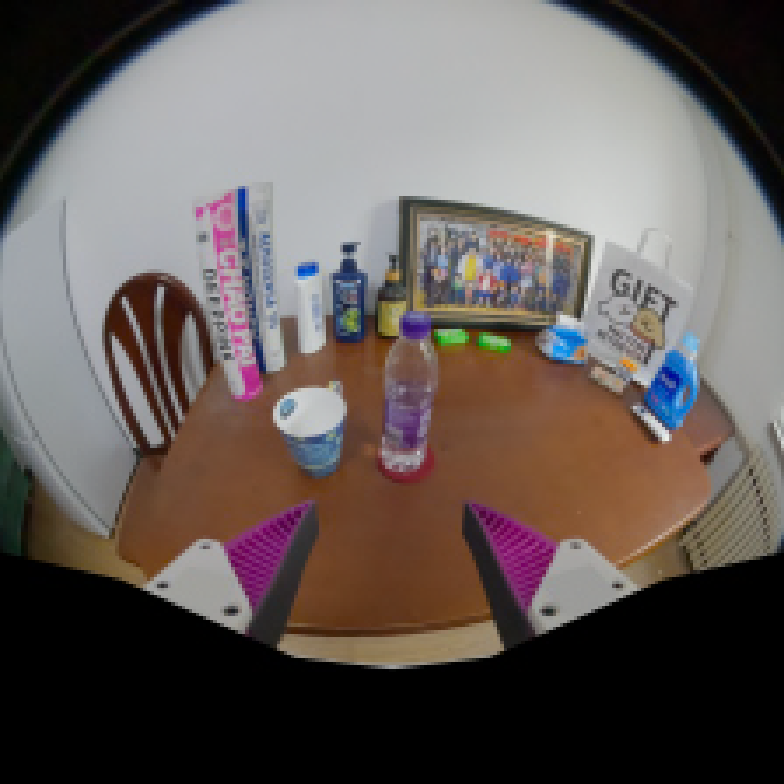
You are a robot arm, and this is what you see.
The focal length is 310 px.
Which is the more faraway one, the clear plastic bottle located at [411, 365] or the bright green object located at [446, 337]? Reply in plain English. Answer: The bright green object is further away.
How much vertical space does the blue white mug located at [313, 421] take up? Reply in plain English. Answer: I'd say 108mm.
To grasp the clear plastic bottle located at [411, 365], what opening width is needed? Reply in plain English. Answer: Probably around 56mm.
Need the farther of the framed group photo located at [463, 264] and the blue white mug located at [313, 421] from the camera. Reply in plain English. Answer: Farther: the framed group photo
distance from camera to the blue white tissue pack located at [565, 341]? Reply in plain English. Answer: Roughly 702mm.
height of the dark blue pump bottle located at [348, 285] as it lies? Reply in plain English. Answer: I'd say 231mm.
